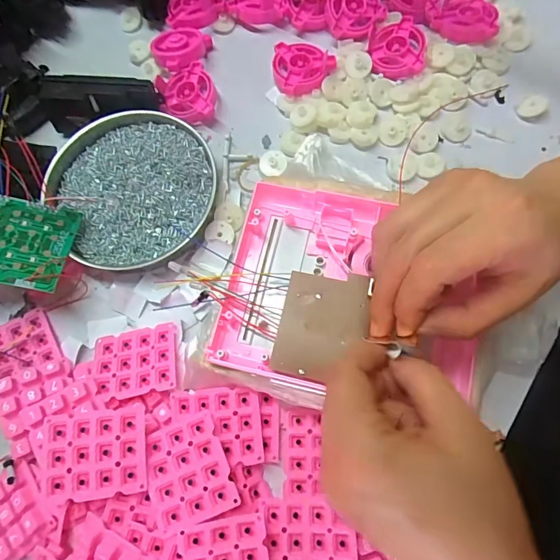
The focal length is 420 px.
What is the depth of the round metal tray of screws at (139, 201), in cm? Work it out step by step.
Opposite edges: (41, 191), (216, 191)
Physical size: about 14.2 cm
Apparent size = 216 - 41 = 175 px
Distance from the camera = focal length * physical size / apparent size = 420 * 14.2 / 175 = 34.1 cm
